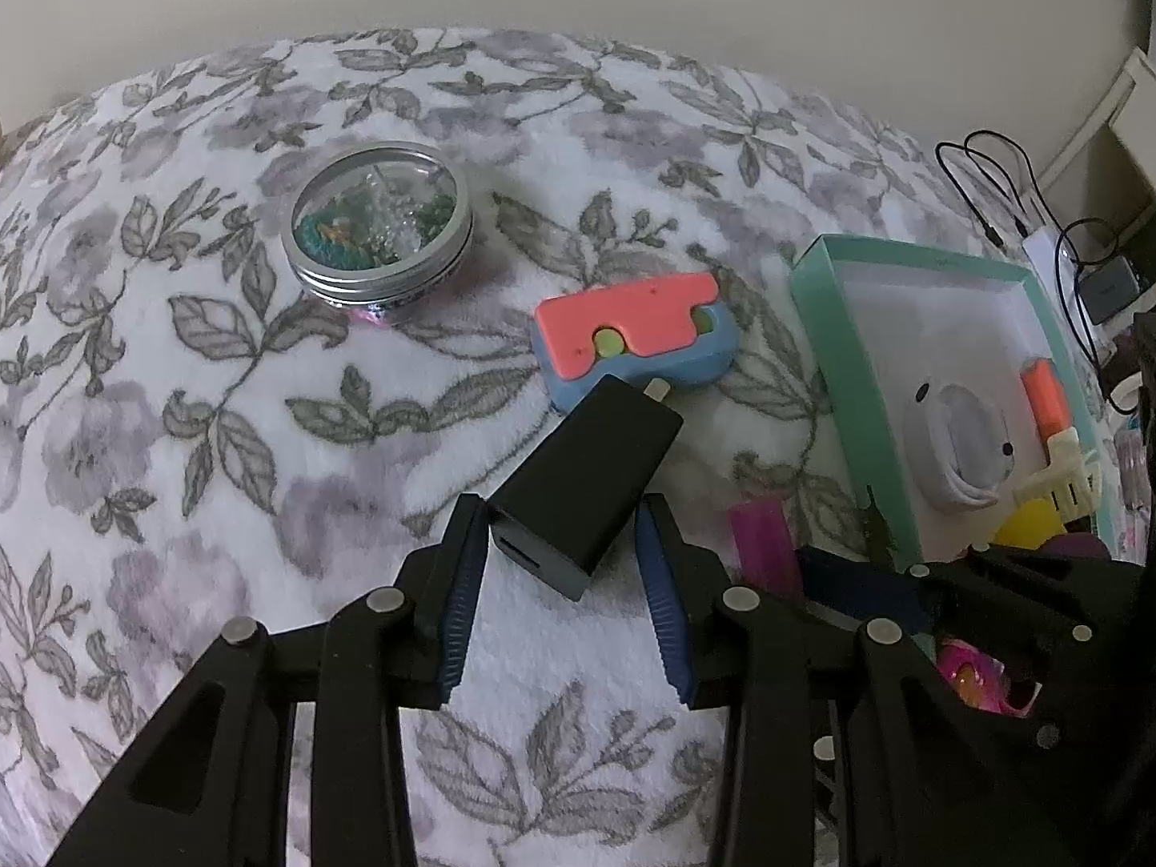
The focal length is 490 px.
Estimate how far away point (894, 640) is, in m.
0.06
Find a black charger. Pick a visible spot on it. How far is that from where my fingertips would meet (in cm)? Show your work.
Where the fingertips would meet: at (556, 509), depth: about 13.1 cm
Black charger: at (588, 477), depth: about 11.6 cm
Ahead = object depth - fingertip depth = 11.6 - 13.1 = -1.5 cm
Right of the fingertips: about 0.8 cm
Down from the fingertips: about -1.2 cm
Total distance = sqrt(ahead^2 + right^2 + down^2) = sqrt((-1.5)^2 + 0.8^2 + (-1.2)^2) = 2.1 cm
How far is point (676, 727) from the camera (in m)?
0.12
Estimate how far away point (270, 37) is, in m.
0.26
